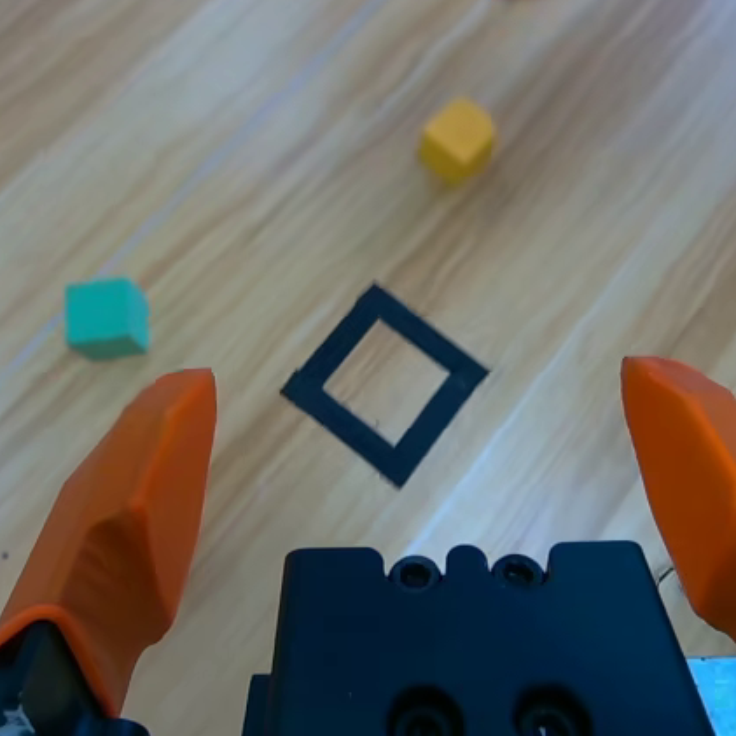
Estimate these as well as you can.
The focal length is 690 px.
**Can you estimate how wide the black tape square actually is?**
Roughly 10.0 cm

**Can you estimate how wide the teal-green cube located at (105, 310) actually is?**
Roughly 5.0 cm

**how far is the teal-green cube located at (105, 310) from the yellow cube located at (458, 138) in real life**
Roughly 26.2 cm

